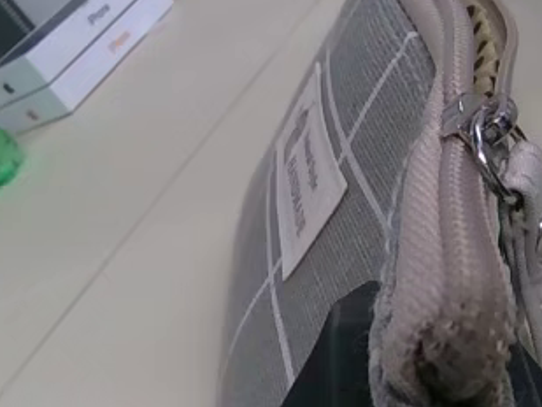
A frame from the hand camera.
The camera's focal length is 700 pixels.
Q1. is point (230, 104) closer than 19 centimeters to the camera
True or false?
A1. false

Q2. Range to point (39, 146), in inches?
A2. 21.5 inches

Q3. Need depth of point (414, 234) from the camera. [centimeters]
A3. 6.8 centimeters

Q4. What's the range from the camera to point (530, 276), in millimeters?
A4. 82 millimeters

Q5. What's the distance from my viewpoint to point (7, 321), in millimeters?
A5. 331 millimeters

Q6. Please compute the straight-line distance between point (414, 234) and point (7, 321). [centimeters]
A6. 30.1 centimeters

